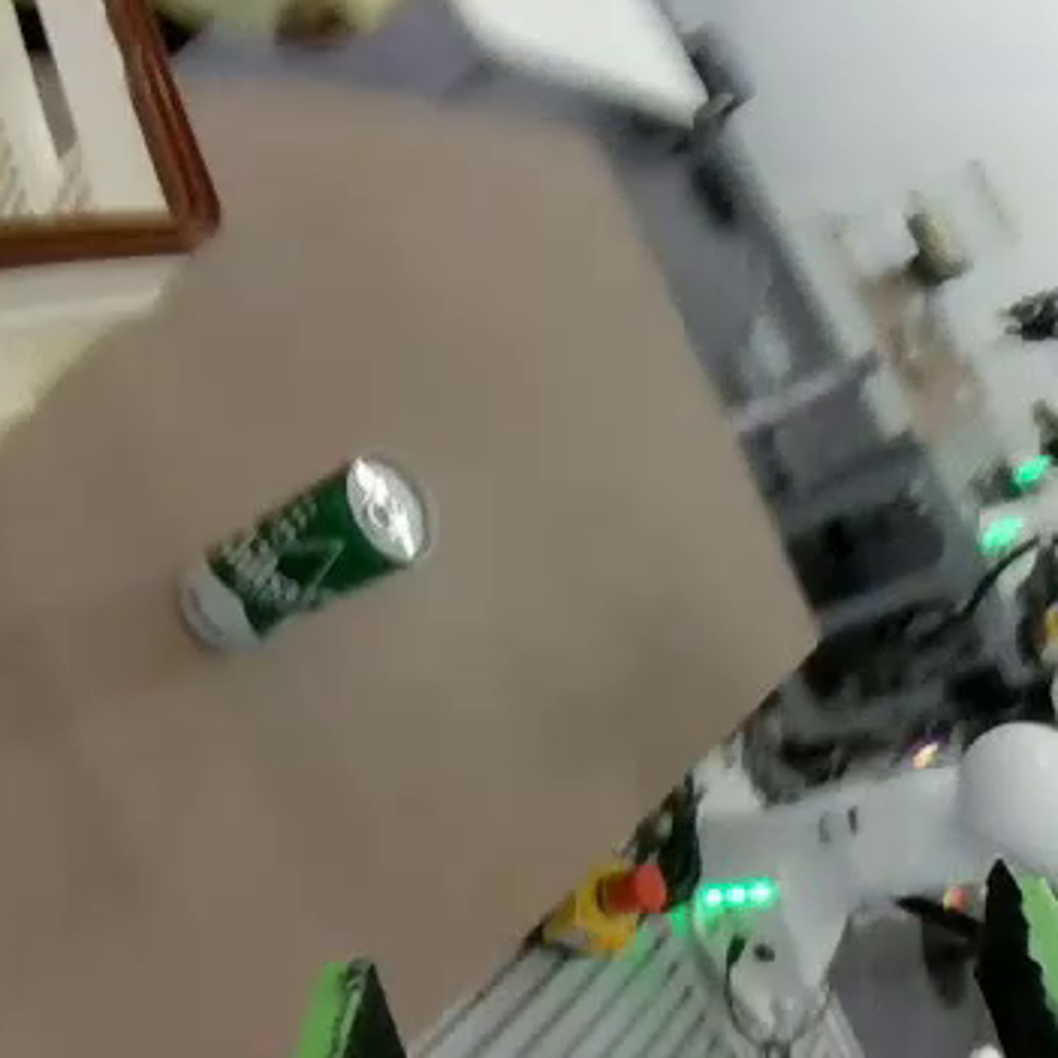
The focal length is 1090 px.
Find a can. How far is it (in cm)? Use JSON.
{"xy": [351, 532], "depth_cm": 44.3}
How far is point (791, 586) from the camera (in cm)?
110.4
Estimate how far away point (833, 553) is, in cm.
295.0
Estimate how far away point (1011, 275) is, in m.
3.779
